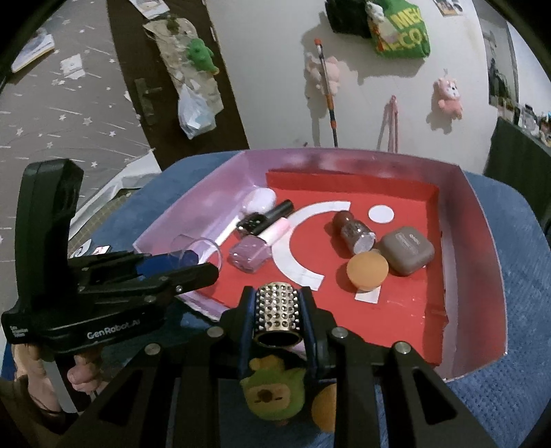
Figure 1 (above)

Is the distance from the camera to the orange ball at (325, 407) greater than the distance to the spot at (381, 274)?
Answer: No.
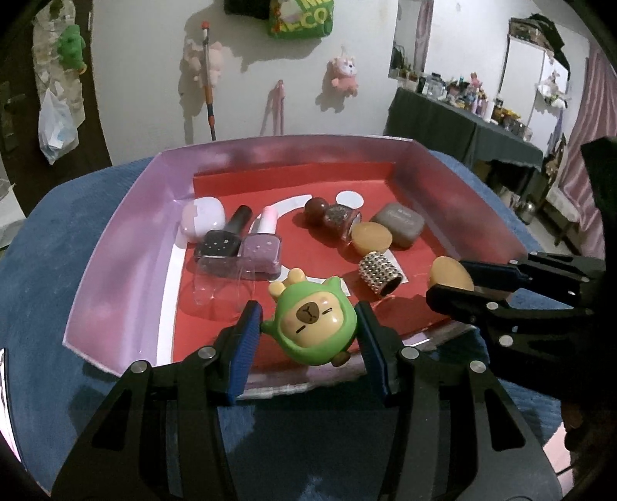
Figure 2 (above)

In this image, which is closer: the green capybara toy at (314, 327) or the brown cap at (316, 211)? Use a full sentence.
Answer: Between the green capybara toy at (314, 327) and the brown cap at (316, 211), the one more in the foreground is the green capybara toy.
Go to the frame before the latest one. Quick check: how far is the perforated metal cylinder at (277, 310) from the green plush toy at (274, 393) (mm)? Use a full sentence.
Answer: In the real scene, the perforated metal cylinder at (277, 310) and the green plush toy at (274, 393) are separated by 59 millimetres, point to point.
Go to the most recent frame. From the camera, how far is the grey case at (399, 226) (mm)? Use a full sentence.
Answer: The distance from the camera to the grey case at (399, 226) is 216 millimetres.
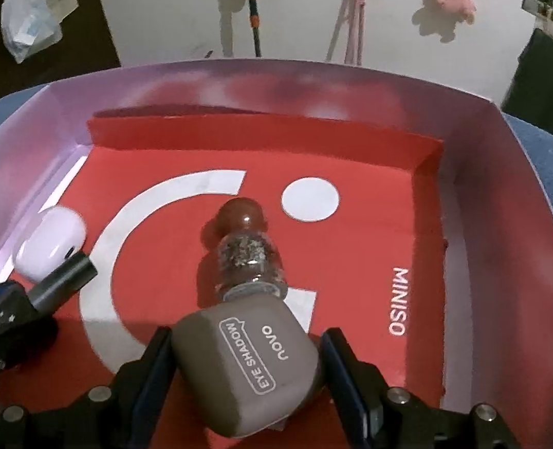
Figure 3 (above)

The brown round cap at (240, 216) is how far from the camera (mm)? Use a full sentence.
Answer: The camera sees the brown round cap at (240, 216) at a depth of 150 millimetres.
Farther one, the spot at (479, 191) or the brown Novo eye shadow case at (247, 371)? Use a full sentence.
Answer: Of the spot at (479, 191) and the brown Novo eye shadow case at (247, 371), the one farther from the camera is the spot at (479, 191).
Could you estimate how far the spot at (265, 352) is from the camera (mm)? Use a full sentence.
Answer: As far as I can tell, the spot at (265, 352) is 100 millimetres from the camera.
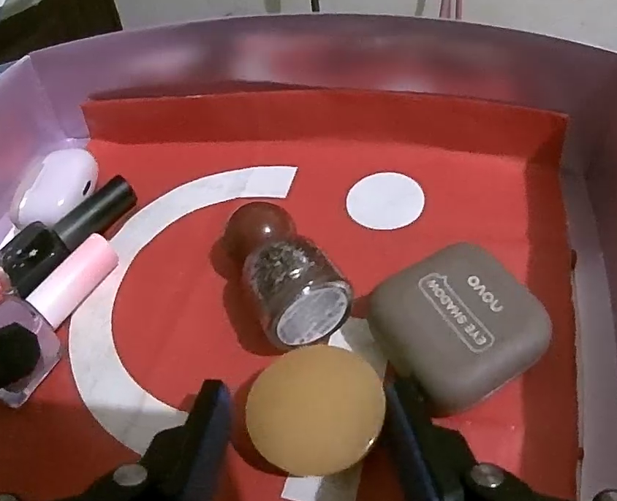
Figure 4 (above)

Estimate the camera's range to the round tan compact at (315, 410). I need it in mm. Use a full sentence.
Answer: The distance from the camera to the round tan compact at (315, 410) comes out to 110 millimetres.
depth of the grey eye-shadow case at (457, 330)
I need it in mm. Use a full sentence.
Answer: As far as I can tell, the grey eye-shadow case at (457, 330) is 121 millimetres from the camera.
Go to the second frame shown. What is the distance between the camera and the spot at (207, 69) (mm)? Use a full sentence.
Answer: The distance from the camera to the spot at (207, 69) comes out to 821 millimetres.
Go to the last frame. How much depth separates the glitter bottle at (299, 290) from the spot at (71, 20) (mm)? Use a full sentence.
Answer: The depth gap between the glitter bottle at (299, 290) and the farther spot at (71, 20) is 929 millimetres.
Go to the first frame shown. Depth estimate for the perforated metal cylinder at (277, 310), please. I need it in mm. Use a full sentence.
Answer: In camera coordinates, the perforated metal cylinder at (277, 310) has a depth of 100 millimetres.
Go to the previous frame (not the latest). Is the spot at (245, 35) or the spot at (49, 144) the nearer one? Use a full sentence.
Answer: Of the spot at (245, 35) and the spot at (49, 144), the camera is closer to the spot at (49, 144).
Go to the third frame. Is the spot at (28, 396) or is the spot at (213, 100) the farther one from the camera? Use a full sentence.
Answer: Between the spot at (28, 396) and the spot at (213, 100), the one lying at greater depth is the spot at (213, 100).
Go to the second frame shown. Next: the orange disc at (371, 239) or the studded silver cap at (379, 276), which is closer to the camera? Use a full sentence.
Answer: When the orange disc at (371, 239) and the studded silver cap at (379, 276) are compared by distance to the camera, the closer is the studded silver cap.
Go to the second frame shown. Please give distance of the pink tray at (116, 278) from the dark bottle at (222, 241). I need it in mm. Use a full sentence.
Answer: A string stretched from the pink tray at (116, 278) to the dark bottle at (222, 241) would measure 93 millimetres.
